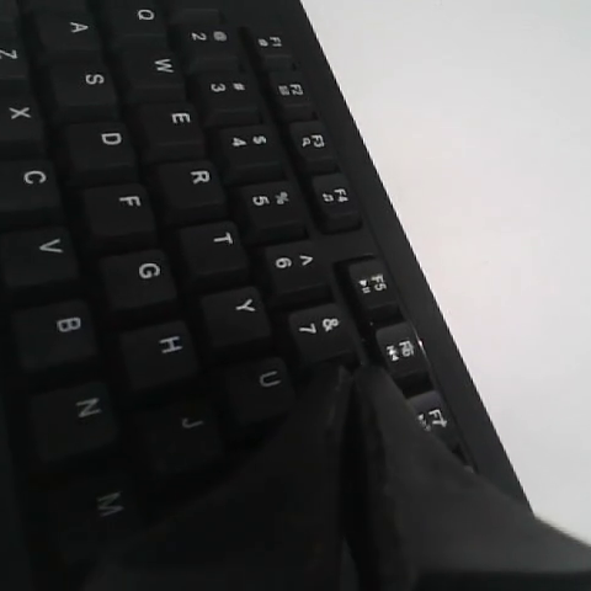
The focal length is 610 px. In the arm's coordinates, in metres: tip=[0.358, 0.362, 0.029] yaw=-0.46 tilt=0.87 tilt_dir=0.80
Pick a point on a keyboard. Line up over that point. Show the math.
Keyboard: pixel (134, 222)
Spot straight below the gripper: (321, 454)
Gap right in the picture ≈ -0.047 m
Gap up in the picture ≈ 0.050 m
Picture right, in the arm's axes = (cos(yaw), sin(yaw)) = (cos(-0.46), sin(-0.46)) = (0.896, -0.444)
Picture up, in the arm's axes = (-sin(yaw), cos(yaw)) = (0.444, 0.896)
Move = gap right × picture right + gap up × picture up = -0.047 × (0.896, -0.444) + 0.050 × (0.444, 0.896) = (-0.020, 0.066) m
New position = tip + move = (0.358, 0.362) + (-0.020, 0.066) = (0.338, 0.428) m
Distance to move = √((-0.020)² + 0.066²) = 0.069 m
Lined up before moving (within 0.02 m)? 0.069 ≥ 0.02, so no
